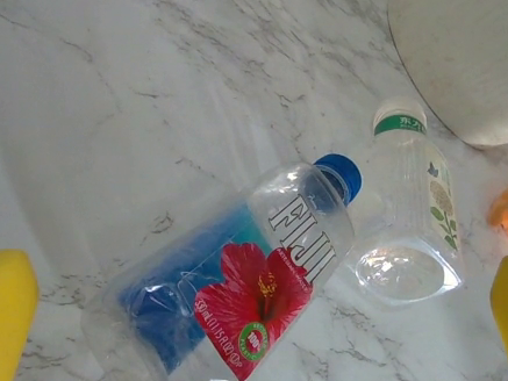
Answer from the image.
1. If the photo were rotated a quarter turn counterclockwise, would the green-capped bottle located at (409, 206) end up nearer the bottom or top?
Top.
2. Could the gripper sweep through the whole left half of the photo and hit the green-capped bottle located at (409, 206)?
No.
3. If a background remover erased everything farther away than the nearer of the Fiji bottle located at (238, 306) and the green-capped bottle located at (409, 206), would the Fiji bottle located at (238, 306) survive?
Yes.
4. In a camera frame with z pointing forward, is the z-offset from the green-capped bottle located at (409, 206) to the Fiji bottle located at (238, 306) positive or negative?
Negative.
